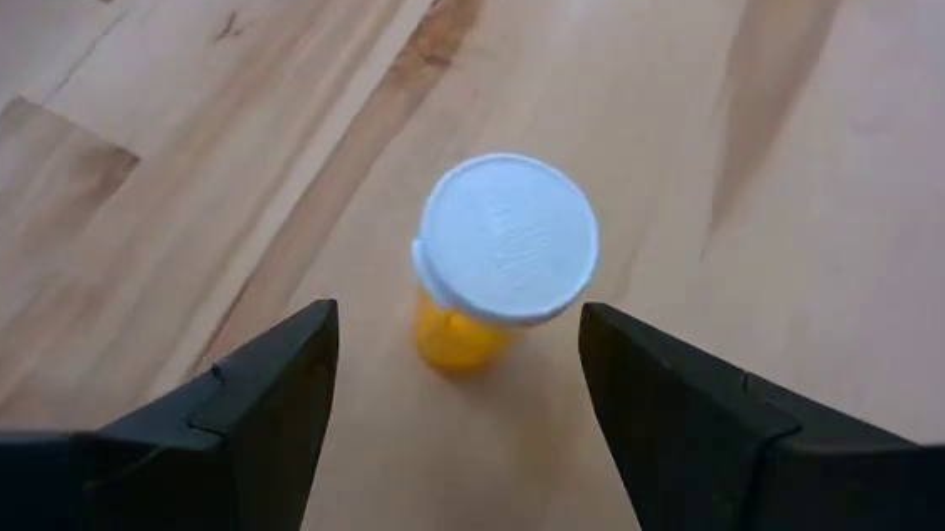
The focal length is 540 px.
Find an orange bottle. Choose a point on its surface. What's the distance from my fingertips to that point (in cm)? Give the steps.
Where the fingertips would meet: at (470, 328), depth ≈ 11.0 cm
Orange bottle: at (493, 268), depth ≈ 7.5 cm
Forward = object depth - fingertip depth = 7.5 - 11.0 = -3.5 cm
Right of the fingertips ≈ 0.0 cm
Down from the fingertips ≈ -1.4 cm
Distance = √(forward² + right² + down²) = √((-3.5)² + 0.0² + (-1.4)²) = 3.8 cm
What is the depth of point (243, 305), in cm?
13.6
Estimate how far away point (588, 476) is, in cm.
12.7
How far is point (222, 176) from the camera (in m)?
0.149
